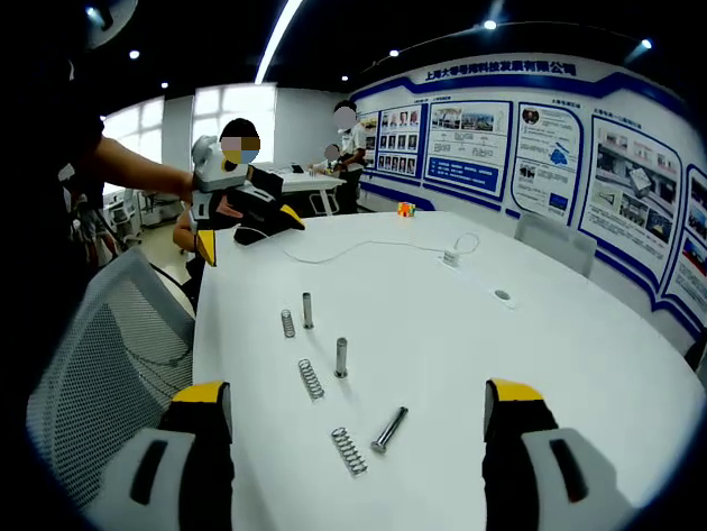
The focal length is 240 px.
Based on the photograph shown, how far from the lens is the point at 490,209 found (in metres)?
2.08

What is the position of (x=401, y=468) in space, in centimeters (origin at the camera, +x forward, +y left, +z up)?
(15.9, -4.4, -19.1)

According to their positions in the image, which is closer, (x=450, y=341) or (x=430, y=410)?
(x=430, y=410)

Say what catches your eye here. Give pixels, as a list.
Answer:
- mesh chair [97,366]

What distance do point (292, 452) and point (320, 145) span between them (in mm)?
5022

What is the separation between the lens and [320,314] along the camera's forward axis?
1.238ft

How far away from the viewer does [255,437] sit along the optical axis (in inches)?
7.04

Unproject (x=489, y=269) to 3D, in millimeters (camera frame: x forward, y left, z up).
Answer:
(580, -377, -10)

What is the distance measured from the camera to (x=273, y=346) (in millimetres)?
303

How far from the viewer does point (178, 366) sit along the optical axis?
26.2cm

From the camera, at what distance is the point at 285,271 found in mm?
506

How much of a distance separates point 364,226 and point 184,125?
4.71 metres

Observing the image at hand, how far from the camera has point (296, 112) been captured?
392.6 cm

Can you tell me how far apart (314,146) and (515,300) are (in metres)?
4.79

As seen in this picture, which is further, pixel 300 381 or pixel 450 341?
pixel 450 341

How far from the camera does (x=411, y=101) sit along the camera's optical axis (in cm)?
267.7

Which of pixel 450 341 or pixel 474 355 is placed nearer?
pixel 474 355

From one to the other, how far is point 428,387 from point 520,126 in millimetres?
2394
